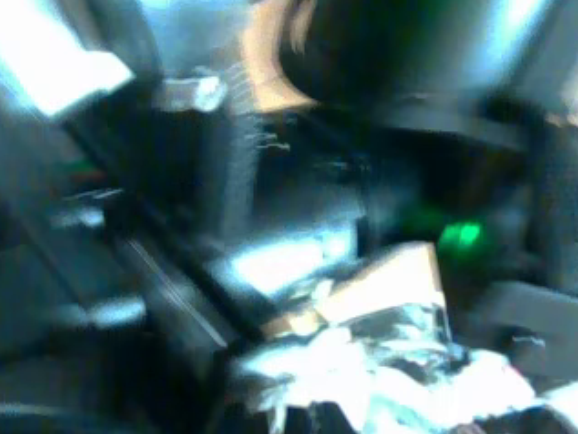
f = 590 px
Q: delta depth the surface at (507, 79) vs the surface at (103, 283) in centimeters? Format: JSON
A: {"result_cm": 2.5}
Q: The surface at (227, 270): more than 6cm from the lens or not? Format: JSON
A: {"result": true}
Q: Estimate the camera's range to the surface at (103, 247). Give it in centimeters. Format: JSON
A: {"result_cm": 11.2}
Q: At what distance from the camera does the surface at (412, 19) appear in centimeters? Format: JSON
A: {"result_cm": 12.1}
Q: Does the surface at (19, 177) fall at a range of less than 8.2cm from the camera? Format: JSON
A: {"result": false}
Q: Say the depth of the surface at (203, 296). Give it in centimeters. Format: JSON
A: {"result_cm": 11.9}
